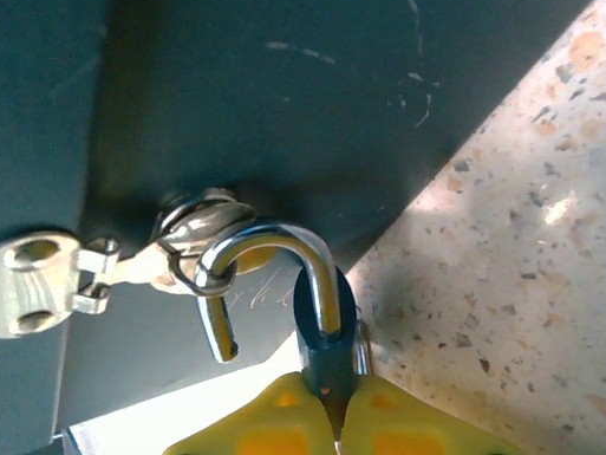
Between pixel [538, 310] and the small padlock at [320, 340], how far is it? Answer in metres. Round it. Return JSON. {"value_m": 0.04}
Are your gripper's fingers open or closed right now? Closed on the lock's body
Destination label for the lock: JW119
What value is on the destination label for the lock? JW119
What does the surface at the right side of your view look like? It is a pale speckled surface with tan and grey flecks.
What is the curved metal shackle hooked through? It is hooked through a metal ring at the hasp.
